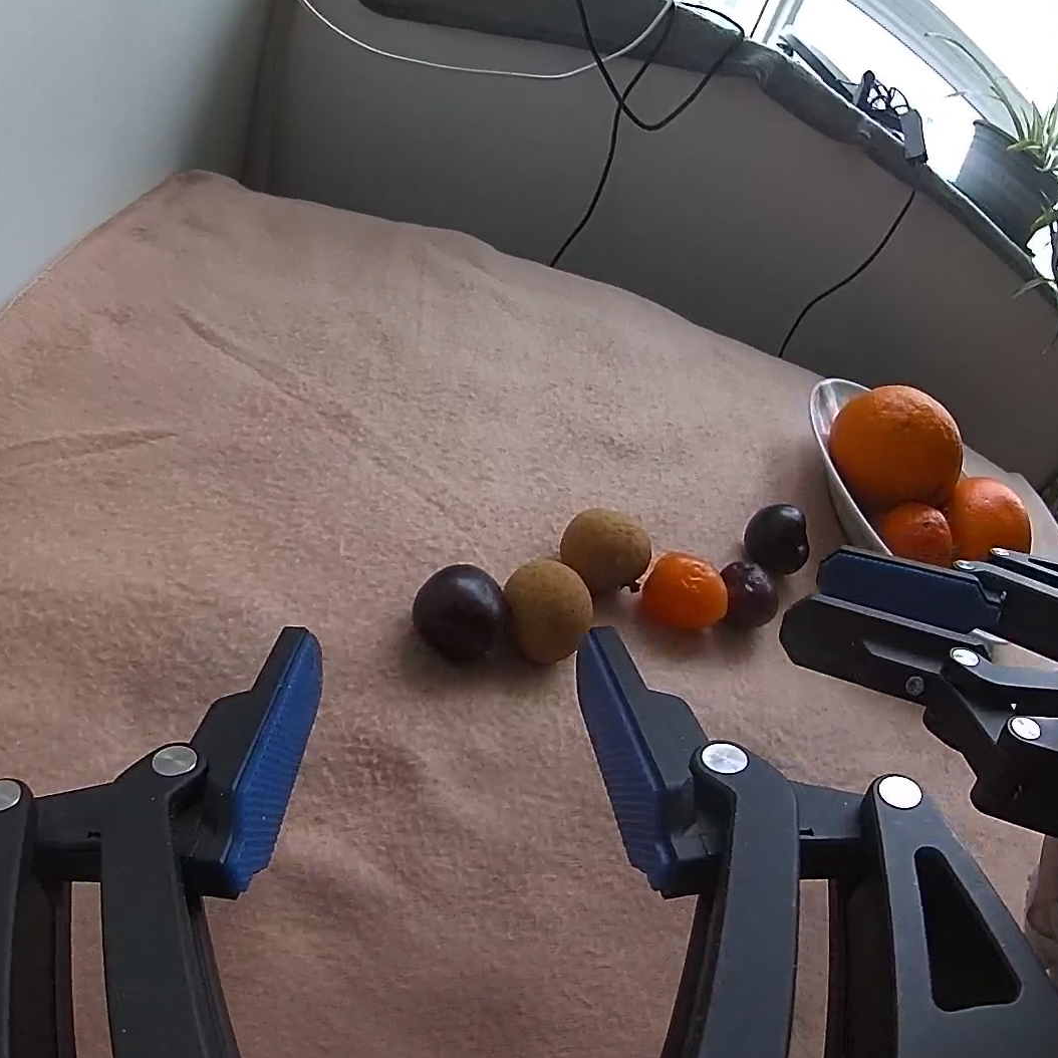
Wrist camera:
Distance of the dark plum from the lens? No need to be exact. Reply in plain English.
It's 15 centimeters away.
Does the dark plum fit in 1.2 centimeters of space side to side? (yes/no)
no
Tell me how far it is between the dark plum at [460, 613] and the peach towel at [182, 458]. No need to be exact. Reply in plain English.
It's about 10 centimeters.
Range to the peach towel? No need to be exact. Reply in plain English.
17 centimeters or so.
